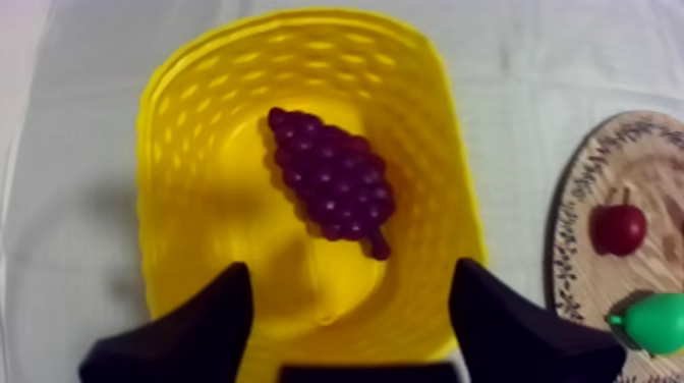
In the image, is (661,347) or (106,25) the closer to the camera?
(661,347)

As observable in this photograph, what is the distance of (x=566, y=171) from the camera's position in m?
0.335

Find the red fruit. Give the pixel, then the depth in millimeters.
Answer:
(618, 228), 286 millimeters

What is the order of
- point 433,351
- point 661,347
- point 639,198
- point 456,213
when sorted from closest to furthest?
point 433,351 < point 456,213 < point 661,347 < point 639,198

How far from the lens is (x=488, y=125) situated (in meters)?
0.341

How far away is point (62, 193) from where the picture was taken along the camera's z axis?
1.055ft

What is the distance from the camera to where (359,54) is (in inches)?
10.85

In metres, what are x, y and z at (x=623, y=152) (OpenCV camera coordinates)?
(0.293, -0.044, 0.331)

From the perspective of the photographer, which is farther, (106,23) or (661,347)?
(106,23)

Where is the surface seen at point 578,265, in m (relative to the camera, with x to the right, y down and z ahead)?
(0.217, 0.065, 0.310)

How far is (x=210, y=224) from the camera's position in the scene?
0.297 metres

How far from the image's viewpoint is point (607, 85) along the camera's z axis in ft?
1.160

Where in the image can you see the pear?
[651,322]

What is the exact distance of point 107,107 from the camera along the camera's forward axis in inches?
13.28

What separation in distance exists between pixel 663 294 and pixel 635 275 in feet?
0.141

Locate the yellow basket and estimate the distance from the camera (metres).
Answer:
(178,132), 0.264 metres

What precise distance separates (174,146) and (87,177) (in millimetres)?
146

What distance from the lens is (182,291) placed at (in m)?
0.227

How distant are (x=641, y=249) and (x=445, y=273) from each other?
262 mm

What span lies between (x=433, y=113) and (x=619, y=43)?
1.084ft
